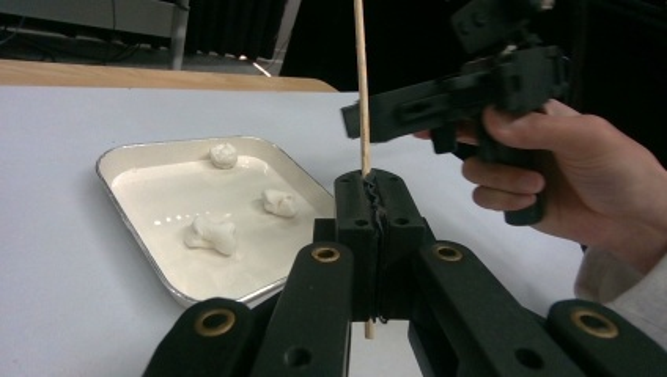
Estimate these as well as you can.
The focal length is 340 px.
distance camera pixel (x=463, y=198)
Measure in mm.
430
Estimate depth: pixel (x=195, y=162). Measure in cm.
28.6
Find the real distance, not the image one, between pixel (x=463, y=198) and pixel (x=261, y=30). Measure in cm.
236.4
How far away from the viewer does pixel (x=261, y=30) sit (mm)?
2396
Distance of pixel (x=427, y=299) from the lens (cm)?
6.7
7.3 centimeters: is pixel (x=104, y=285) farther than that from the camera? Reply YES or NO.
YES
